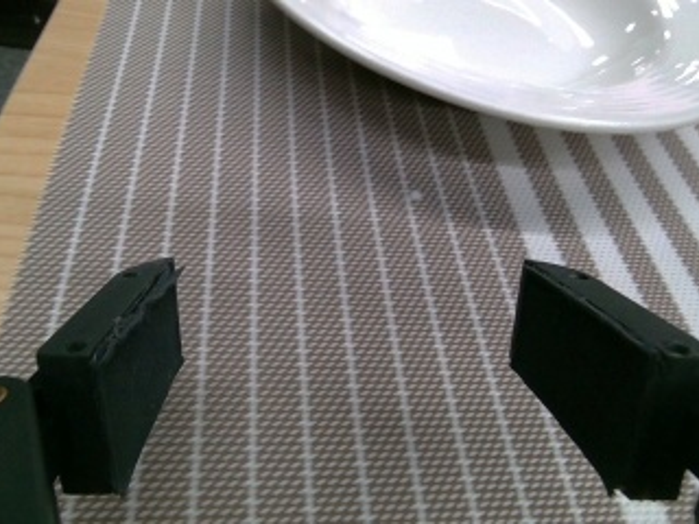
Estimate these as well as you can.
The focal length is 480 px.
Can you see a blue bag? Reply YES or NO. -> NO
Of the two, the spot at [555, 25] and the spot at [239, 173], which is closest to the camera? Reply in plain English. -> Of the spot at [555, 25] and the spot at [239, 173], the lower depth value goes to the spot at [239, 173].
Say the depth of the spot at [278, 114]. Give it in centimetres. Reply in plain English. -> The spot at [278, 114] appears at a camera distance of 17.3cm.
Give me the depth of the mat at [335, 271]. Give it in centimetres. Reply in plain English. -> The z-distance from the camera to the mat at [335, 271] is 14.0cm.
